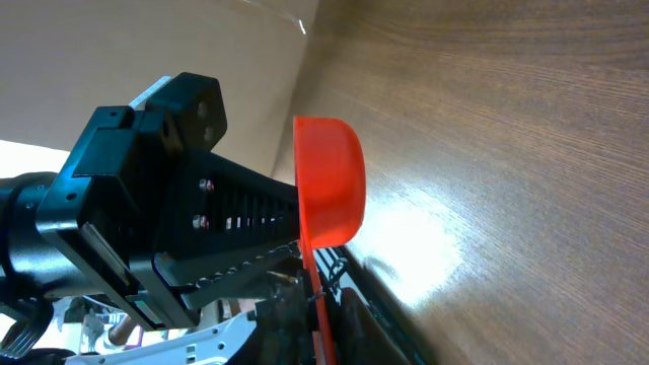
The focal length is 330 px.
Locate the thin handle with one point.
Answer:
[321,316]

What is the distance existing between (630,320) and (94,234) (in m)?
0.31

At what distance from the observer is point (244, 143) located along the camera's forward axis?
835mm

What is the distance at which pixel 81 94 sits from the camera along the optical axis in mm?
676

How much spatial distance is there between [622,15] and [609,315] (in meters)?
0.22

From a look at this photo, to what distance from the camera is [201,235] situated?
0.437 feet

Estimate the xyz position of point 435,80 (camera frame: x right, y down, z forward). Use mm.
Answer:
(140, -124, 402)

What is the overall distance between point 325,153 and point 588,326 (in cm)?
25.0

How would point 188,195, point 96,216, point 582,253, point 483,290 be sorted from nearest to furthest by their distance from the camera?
point 96,216
point 188,195
point 582,253
point 483,290

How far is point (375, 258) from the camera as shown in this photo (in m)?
0.46

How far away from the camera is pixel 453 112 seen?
0.37 metres

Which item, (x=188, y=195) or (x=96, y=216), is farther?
(x=188, y=195)

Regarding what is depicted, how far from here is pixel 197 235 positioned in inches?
5.22

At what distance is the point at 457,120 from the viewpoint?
1.198ft

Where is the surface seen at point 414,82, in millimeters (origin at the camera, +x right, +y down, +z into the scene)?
(123, -132, 435)

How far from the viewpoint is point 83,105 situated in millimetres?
685

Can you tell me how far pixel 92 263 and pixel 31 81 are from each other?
2.458 ft

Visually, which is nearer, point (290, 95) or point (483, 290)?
point (483, 290)
